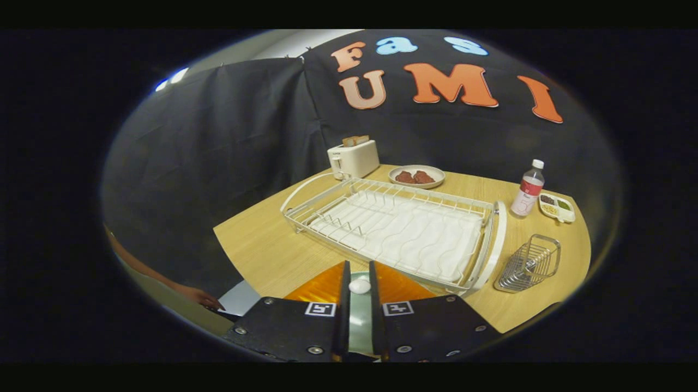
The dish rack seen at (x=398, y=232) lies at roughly 40.3 cm from the camera.
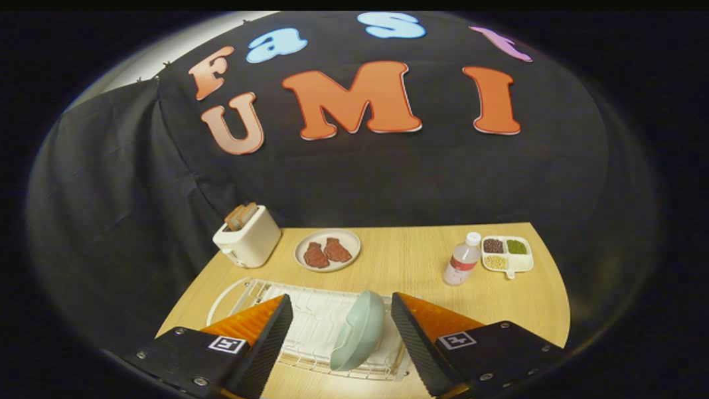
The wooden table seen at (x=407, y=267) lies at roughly 53.3 cm from the camera.
